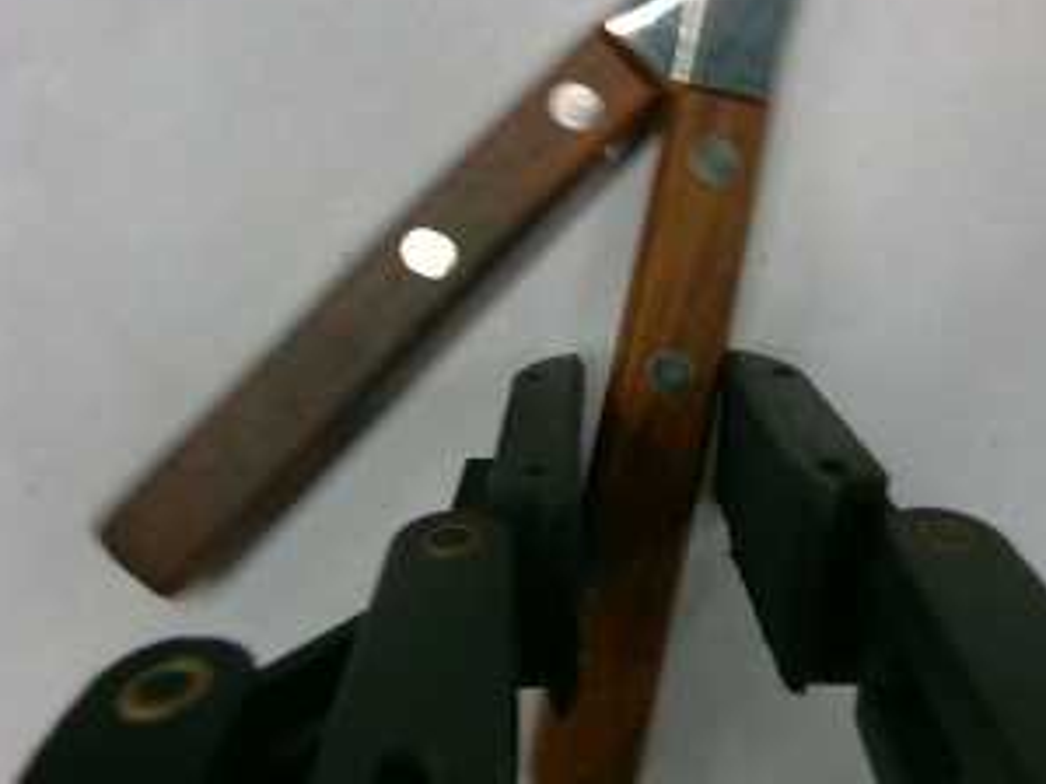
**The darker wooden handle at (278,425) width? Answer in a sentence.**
Width-wise, the darker wooden handle at (278,425) comes in at 1.5 centimetres.

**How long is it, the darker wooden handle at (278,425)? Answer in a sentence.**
From one end to the other, the darker wooden handle at (278,425) is roughly 10.1 centimetres.

